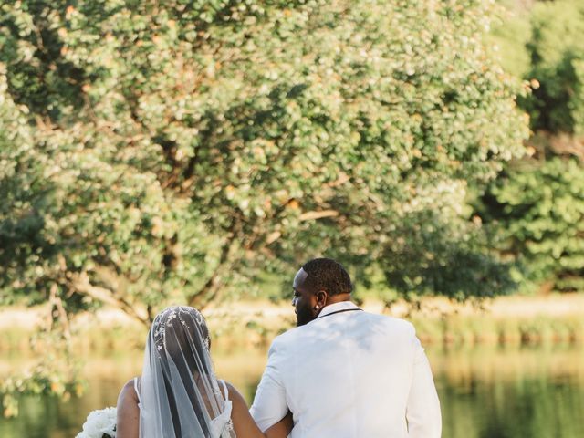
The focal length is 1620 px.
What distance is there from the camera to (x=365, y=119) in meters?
14.3

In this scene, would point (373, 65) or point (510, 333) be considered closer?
point (373, 65)

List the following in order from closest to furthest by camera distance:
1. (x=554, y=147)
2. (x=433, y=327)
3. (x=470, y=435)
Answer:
(x=470, y=435) → (x=433, y=327) → (x=554, y=147)

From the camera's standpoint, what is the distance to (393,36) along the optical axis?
47.8 feet

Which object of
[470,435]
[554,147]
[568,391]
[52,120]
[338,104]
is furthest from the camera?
[554,147]

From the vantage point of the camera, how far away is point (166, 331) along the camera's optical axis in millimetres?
5942

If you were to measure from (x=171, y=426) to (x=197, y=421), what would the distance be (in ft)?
0.33

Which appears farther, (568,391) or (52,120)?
(568,391)

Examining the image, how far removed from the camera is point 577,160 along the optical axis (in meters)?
53.3

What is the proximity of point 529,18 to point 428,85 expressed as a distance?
130 ft

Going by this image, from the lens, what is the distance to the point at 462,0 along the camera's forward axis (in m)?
15.6

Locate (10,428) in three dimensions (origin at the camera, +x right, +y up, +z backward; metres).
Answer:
(-5.11, -3.80, -29.35)

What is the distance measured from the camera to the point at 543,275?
2115 inches

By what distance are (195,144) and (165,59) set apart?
2.73 ft

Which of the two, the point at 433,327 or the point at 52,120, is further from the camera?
the point at 433,327

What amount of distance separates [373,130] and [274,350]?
8350 millimetres

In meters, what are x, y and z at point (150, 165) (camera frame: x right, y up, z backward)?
(-1.30, 0.49, -14.79)

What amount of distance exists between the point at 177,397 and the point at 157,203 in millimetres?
7761

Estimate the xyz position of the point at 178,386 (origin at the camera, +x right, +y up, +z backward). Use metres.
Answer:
(-0.42, -0.62, -5.97)

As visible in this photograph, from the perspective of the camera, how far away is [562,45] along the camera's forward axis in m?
51.9

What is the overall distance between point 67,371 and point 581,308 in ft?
101

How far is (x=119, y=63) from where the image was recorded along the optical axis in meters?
14.1

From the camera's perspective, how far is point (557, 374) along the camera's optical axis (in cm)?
3479
